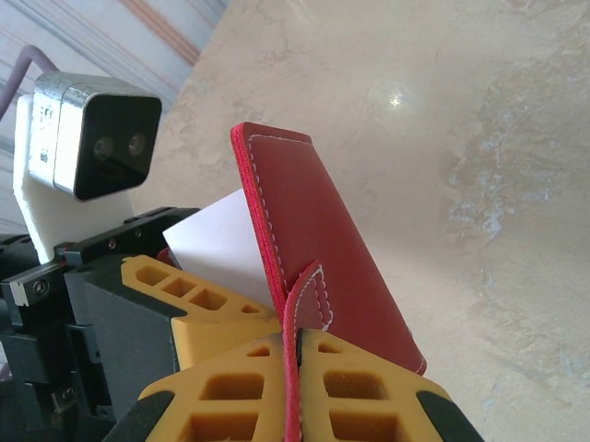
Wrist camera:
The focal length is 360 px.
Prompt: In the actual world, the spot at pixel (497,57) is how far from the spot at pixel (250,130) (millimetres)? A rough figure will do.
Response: 332mm

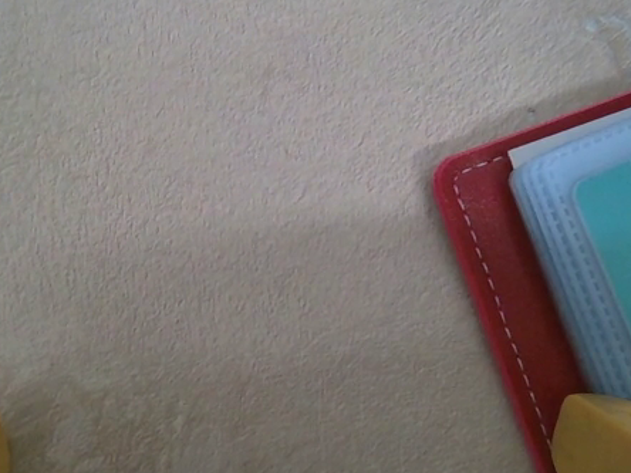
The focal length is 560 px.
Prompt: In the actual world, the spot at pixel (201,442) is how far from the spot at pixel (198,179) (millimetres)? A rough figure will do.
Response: 46mm

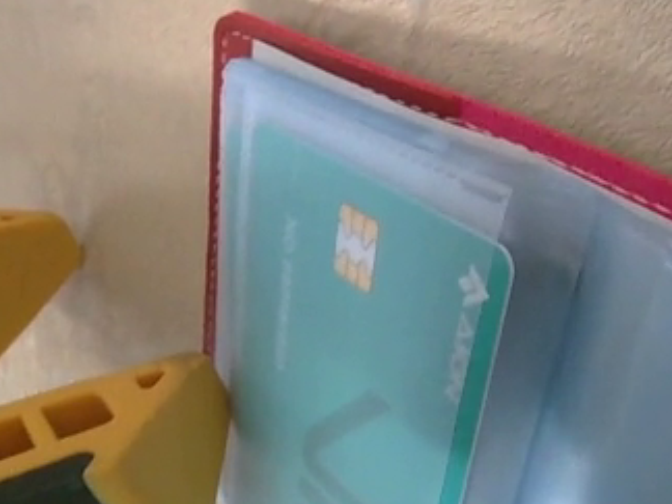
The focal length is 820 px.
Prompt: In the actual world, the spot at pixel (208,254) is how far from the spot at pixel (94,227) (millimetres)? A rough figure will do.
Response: 58mm

